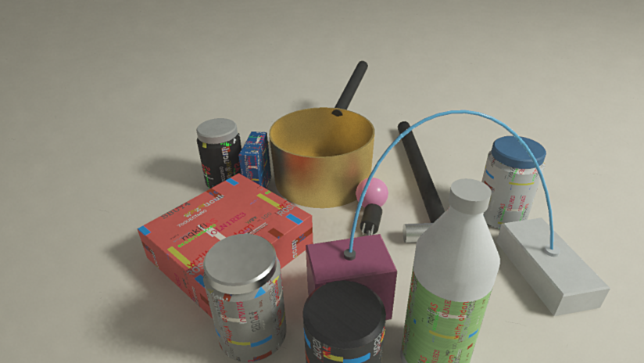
the pot at x=323, y=140 camera depth ... 792mm
Euclidean the jar at x=219, y=150–the spot at x=621, y=169 ... 685mm
straight-line distance the charger at x=371, y=219 to the ball at x=373, y=192 ... 47mm
